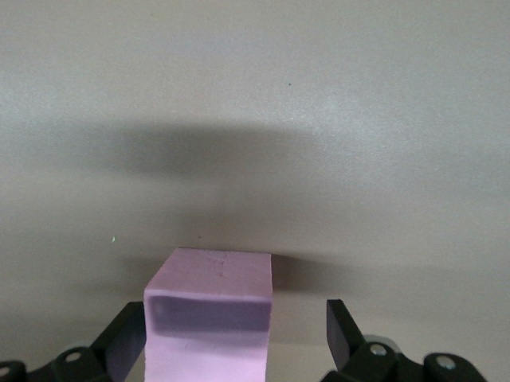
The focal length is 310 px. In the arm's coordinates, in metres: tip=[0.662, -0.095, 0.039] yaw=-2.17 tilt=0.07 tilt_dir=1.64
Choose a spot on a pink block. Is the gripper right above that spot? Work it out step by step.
Pink block: pixel (208, 300)
Spot straight below the gripper: (236, 304)
Offset right in the image ≈ -0.012 m
Offset up in the image ≈ 0.010 m
Image right, in the arm's axes = (cos(yaw), sin(yaw)) = (cos(-2.17), sin(-2.17)) = (-0.564, -0.826)
Image up, in the arm's axes = (-sin(yaw), cos(yaw)) = (0.826, -0.564)
Move = offset right × image right + offset up × image up = -0.012 × (-0.564, -0.826) + 0.010 × (0.826, -0.564) = (0.015, 0.004) m
Target = tip + move = (0.662, -0.095) + (0.015, 0.004) = (0.677, -0.091) m
Distance to move = √(0.015² + 0.004²) = 0.016 m
Lined up (within 0.02 m)? 0.016 < 0.02, so yes
